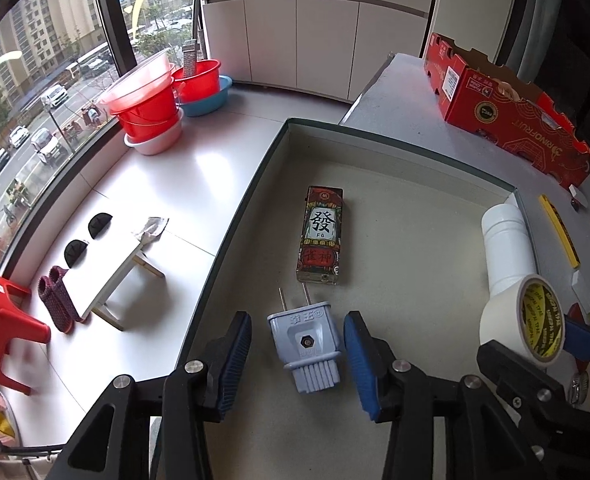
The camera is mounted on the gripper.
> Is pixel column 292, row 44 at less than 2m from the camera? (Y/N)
Y
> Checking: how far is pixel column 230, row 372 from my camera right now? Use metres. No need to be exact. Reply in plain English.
Somewhere near 0.07m.
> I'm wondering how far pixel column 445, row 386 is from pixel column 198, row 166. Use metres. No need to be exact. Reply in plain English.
Somewhere around 1.09m.
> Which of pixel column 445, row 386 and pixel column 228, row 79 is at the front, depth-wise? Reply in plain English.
Pixel column 445, row 386 is nearer the lens.
